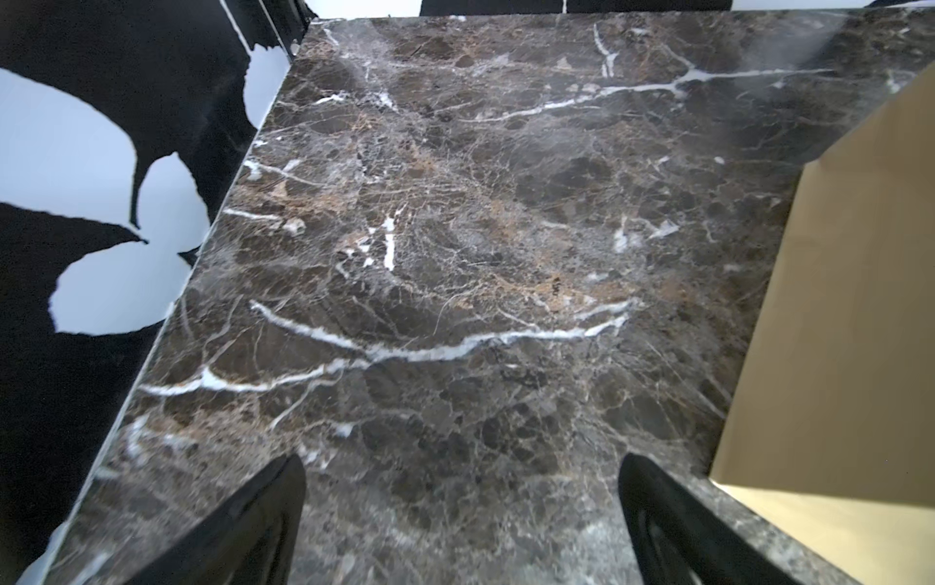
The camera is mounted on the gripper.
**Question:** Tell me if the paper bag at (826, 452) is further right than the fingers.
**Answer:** yes

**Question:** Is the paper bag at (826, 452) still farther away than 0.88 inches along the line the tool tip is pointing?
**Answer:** no

